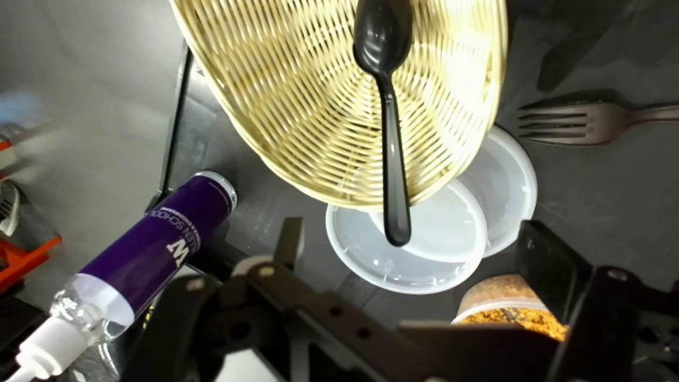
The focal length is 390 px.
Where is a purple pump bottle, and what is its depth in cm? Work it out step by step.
Position in the image: (165, 238)
Endpoints: (96, 257), (142, 312)
Size in the image = sqrt((142 - 96)**2 + (312 - 257)**2) = 72 px
True size ~ 4.7 cm
Distance = focal length * true size / size in the image = 390 * 4.7 / 72 = 25.5 cm
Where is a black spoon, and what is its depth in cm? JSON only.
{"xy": [390, 122], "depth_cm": 21.7}
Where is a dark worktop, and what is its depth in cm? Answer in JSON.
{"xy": [620, 196], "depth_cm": 24.5}
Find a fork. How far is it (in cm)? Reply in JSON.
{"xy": [588, 125], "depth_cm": 22.4}
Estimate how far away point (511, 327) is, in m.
0.096
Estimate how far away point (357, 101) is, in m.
0.259
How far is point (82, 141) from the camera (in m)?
1.635
